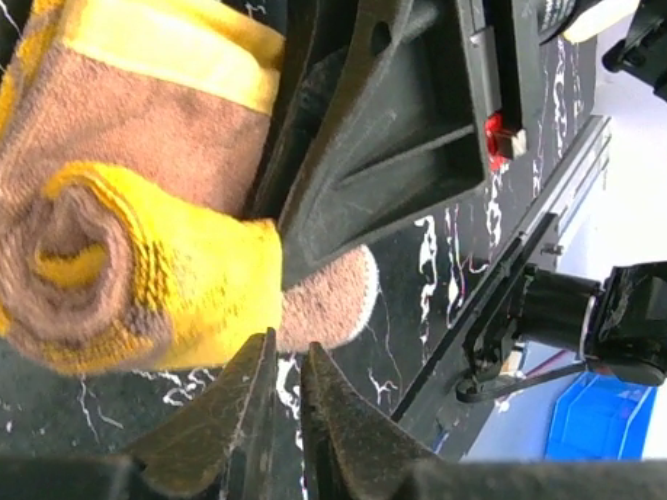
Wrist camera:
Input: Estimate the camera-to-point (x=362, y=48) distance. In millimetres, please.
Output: Depth: 180 millimetres.
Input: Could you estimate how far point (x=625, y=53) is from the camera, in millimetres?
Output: I'd say 250 millimetres.
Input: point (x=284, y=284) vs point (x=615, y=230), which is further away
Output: I think point (x=615, y=230).
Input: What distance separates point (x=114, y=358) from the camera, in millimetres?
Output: Roughly 145 millimetres from the viewpoint.
